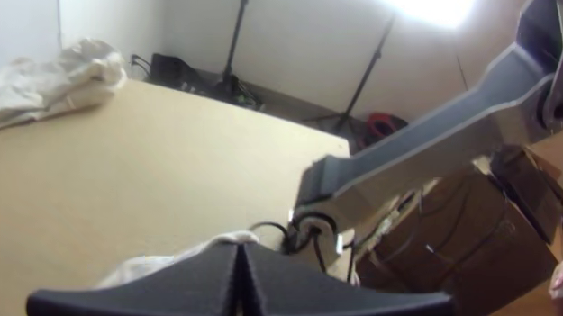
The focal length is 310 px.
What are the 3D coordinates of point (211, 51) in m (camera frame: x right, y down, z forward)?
(-0.423, -0.667, 1.824)

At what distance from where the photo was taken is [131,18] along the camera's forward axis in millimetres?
1258

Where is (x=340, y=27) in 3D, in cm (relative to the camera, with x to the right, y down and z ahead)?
(34.1, -71.1, 158.1)

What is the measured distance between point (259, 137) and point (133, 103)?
9.16 inches

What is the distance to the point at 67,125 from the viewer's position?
0.421m

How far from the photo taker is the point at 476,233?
0.670m

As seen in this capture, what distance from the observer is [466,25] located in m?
1.449

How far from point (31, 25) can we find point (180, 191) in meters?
0.723

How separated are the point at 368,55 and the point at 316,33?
324 millimetres

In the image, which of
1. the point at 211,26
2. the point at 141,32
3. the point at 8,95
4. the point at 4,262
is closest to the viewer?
the point at 4,262

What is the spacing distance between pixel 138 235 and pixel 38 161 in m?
0.206

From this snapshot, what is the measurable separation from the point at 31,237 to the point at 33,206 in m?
0.048

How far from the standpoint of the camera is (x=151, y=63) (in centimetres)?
170.4

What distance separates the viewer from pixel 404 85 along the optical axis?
183.1 centimetres

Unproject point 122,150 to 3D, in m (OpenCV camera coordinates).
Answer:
(-0.238, -0.012, 0.427)

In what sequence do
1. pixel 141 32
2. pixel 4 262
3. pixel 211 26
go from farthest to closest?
1. pixel 211 26
2. pixel 141 32
3. pixel 4 262

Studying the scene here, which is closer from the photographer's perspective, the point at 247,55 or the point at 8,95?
the point at 8,95

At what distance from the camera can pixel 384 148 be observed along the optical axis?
30.0cm

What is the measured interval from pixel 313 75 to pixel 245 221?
60.92 inches

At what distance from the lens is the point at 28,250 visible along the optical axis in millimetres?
274

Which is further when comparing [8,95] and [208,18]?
[208,18]

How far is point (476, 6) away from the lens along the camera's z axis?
1349 mm
